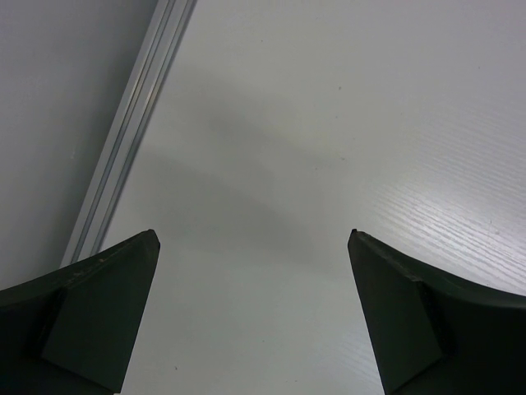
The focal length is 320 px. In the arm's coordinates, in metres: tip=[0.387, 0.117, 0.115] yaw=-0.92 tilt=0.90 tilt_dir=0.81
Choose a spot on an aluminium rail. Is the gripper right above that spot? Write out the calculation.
Aluminium rail: at (123, 140)
Where the gripper would land: (284, 222)
Gap right in the image: about -0.147 m
Gap up in the image: about 0.074 m
Image right, in the arm's axes = (cos(yaw), sin(yaw)) = (cos(-0.92), sin(-0.92)) = (0.606, -0.796)
Image up, in the arm's axes = (-sin(yaw), cos(yaw)) = (0.796, 0.606)
Move = gap right * image right + gap up * image up = -0.147 * (0.606, -0.796) + 0.074 * (0.796, 0.606) = (-0.030, 0.162) m
New position = tip + move = (0.387, 0.117) + (-0.030, 0.162) = (0.357, 0.279) m
Length of the move = sqrt((-0.030)^2 + 0.162^2) = 0.165 m
Lined up (within 0.02 m)? 0.165 >= 0.02, so no
